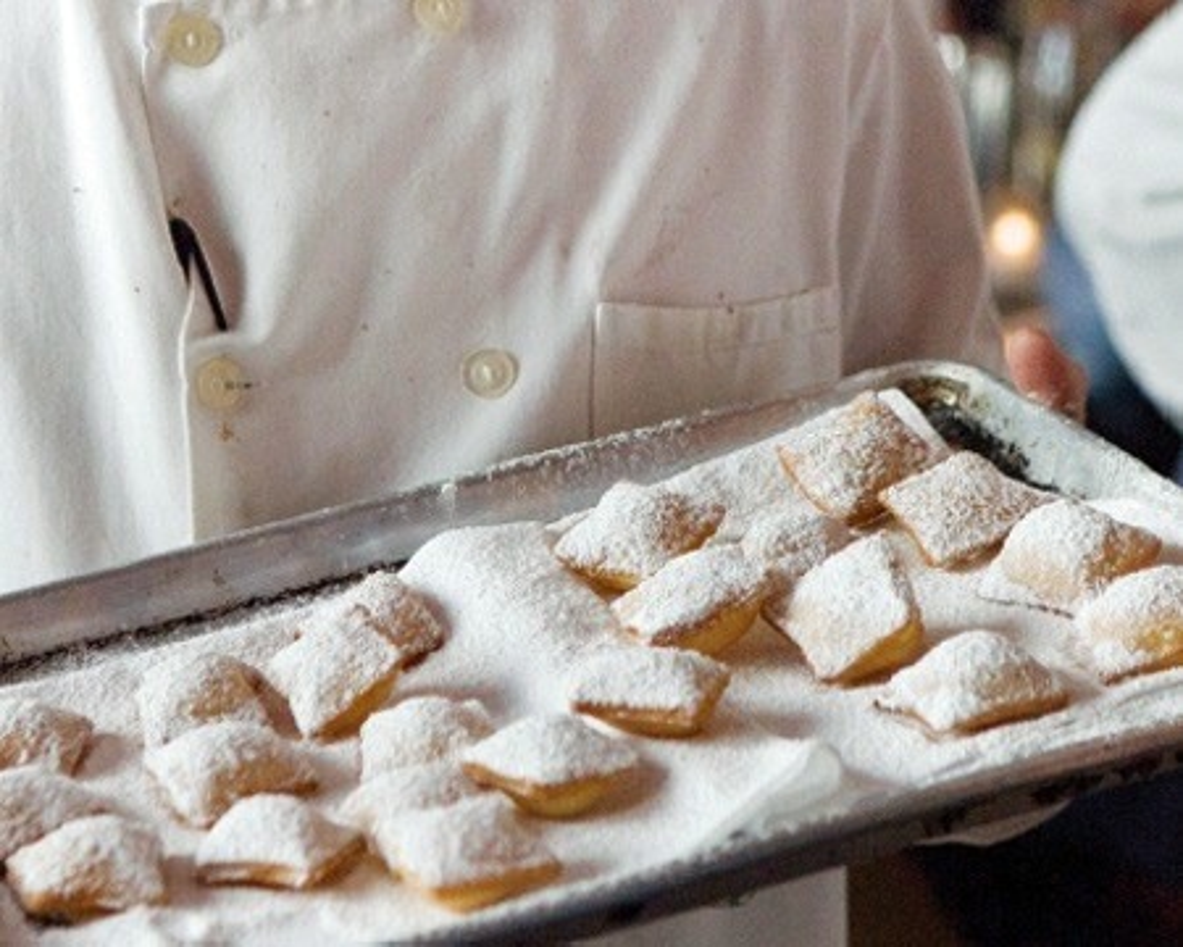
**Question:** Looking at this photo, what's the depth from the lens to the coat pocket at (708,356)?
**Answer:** About 60 in

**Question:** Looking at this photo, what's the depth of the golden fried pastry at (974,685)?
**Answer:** About 50 in

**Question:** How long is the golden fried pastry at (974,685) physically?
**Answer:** About 3 in

